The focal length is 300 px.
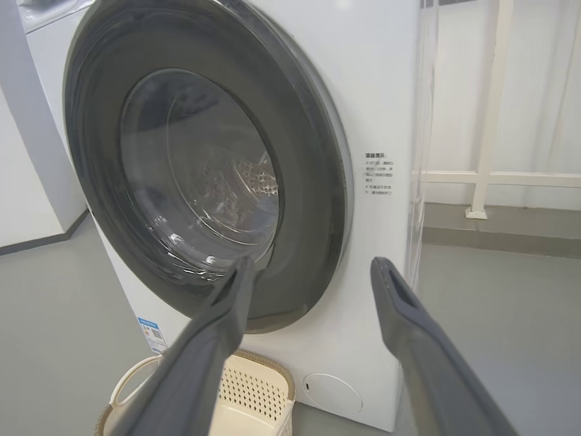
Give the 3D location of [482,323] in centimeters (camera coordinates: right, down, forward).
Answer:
(46.8, 25.9, 70.1)

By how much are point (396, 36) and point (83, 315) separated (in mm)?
1053

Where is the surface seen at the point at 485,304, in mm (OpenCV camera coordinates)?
(515, 230, 757)

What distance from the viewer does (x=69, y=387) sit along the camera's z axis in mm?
674

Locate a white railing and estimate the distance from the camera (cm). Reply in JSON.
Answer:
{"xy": [520, 178], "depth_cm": 93.3}

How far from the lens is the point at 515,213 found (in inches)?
40.64

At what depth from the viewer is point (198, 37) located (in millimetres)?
295

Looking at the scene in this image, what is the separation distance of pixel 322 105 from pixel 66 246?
1498 mm

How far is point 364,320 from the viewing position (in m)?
0.398

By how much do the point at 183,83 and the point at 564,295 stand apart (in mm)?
1022

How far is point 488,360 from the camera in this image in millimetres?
606

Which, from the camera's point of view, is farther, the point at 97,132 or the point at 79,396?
the point at 79,396

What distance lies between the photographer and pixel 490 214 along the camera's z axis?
1040 mm

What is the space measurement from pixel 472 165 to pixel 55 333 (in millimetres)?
1387

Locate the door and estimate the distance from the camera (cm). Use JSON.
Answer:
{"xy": [308, 181], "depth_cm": 29.9}

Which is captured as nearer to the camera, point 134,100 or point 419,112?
point 419,112

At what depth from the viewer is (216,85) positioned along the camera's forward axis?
34.2cm

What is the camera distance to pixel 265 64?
27.8 centimetres

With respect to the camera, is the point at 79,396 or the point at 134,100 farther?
the point at 79,396
